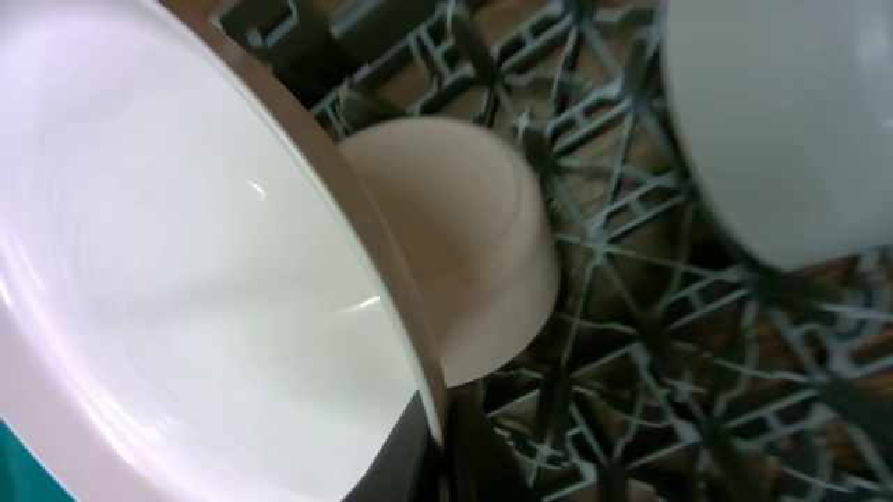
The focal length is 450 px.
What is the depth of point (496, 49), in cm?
23.5
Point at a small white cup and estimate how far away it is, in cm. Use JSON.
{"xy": [461, 239], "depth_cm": 15.6}
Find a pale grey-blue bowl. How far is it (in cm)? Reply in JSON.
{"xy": [782, 126], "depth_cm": 11.5}
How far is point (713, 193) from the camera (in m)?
0.13
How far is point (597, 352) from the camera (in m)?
0.23
